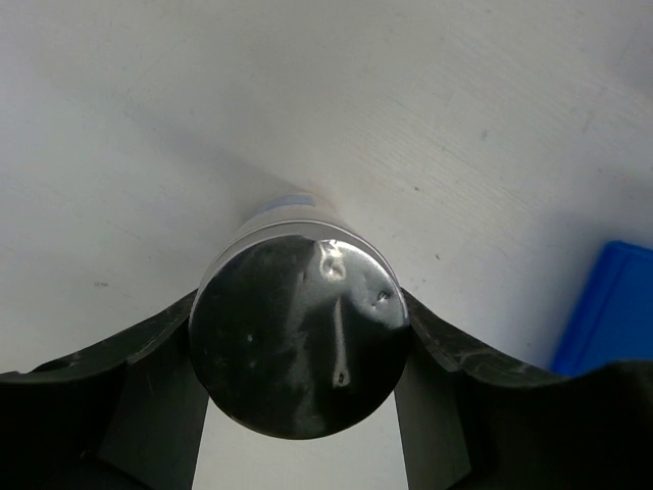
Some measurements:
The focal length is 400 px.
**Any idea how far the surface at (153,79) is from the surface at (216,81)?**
The estimated distance from the surface at (216,81) to the surface at (153,79) is 37 mm.

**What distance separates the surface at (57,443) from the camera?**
From where the picture was taken, the surface at (57,443) is about 60 mm away.

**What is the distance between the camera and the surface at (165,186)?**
The surface at (165,186) is at a depth of 246 mm.

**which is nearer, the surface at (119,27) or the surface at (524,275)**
In the depth comparison of the surface at (119,27) and the surface at (524,275), the closer one is the surface at (119,27).

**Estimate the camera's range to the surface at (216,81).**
The distance from the camera to the surface at (216,81) is 232 mm.

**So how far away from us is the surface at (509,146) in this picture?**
The scene depth at the surface at (509,146) is 244 mm.

